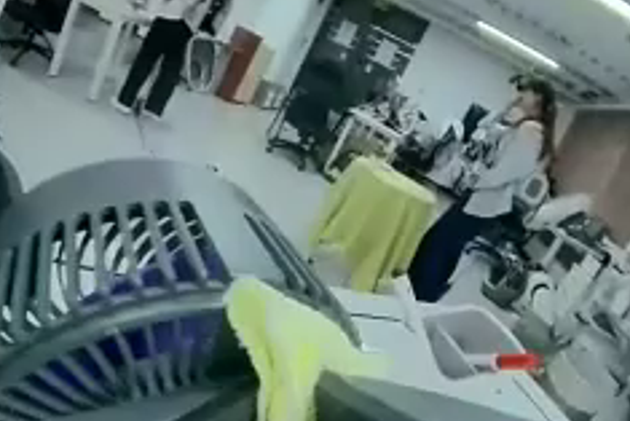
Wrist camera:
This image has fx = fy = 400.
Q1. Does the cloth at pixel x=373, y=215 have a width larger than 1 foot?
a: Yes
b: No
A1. a: Yes

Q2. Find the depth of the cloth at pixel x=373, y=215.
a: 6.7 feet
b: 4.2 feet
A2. a: 6.7 feet

